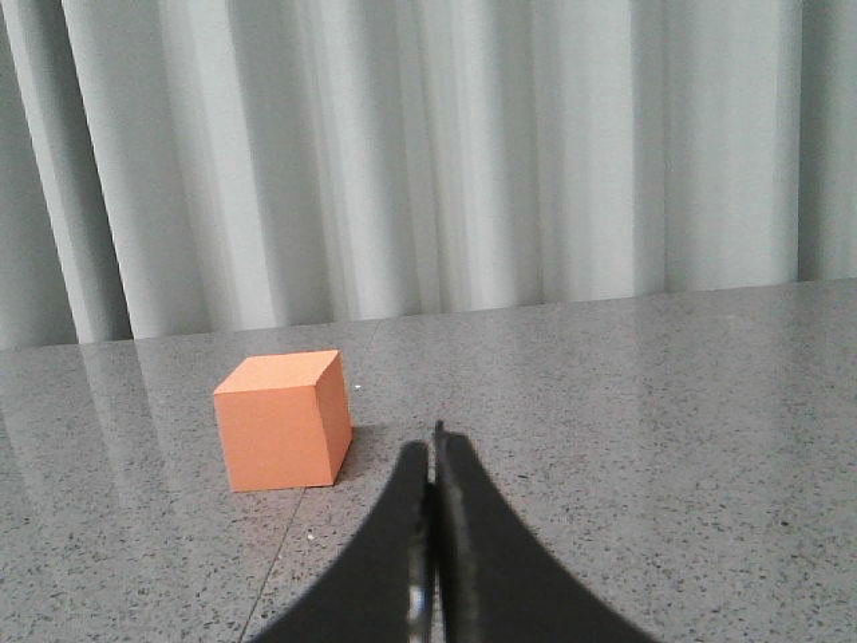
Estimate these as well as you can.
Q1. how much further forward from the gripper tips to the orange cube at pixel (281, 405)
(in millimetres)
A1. 230 mm

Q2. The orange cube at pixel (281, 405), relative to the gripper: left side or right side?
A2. left

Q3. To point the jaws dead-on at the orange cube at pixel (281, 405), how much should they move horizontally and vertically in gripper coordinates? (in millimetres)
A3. left by 85 mm, down by 112 mm

